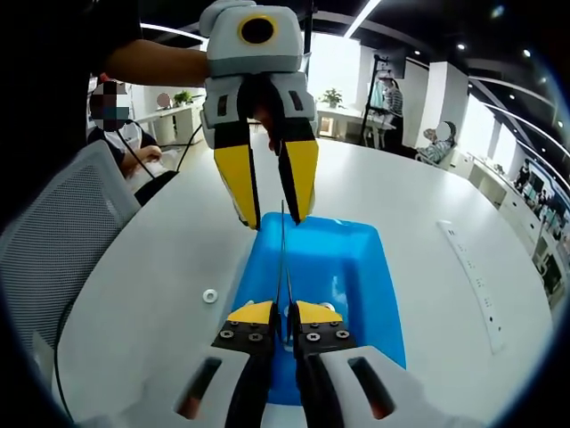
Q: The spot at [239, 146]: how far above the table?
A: approx. 0.138 m
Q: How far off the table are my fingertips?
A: approx. 0.044 m
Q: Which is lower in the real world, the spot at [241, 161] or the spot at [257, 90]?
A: the spot at [241, 161]
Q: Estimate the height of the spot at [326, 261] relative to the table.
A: approx. 0.000 m
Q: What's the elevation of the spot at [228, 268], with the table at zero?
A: approx. 0.000 m
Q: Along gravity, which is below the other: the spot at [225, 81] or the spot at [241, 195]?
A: the spot at [241, 195]
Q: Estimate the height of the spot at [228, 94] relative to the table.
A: approx. 0.168 m
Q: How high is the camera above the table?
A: approx. 0.170 m
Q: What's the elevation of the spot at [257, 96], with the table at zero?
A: approx. 0.165 m
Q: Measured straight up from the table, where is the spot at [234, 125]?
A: approx. 0.148 m
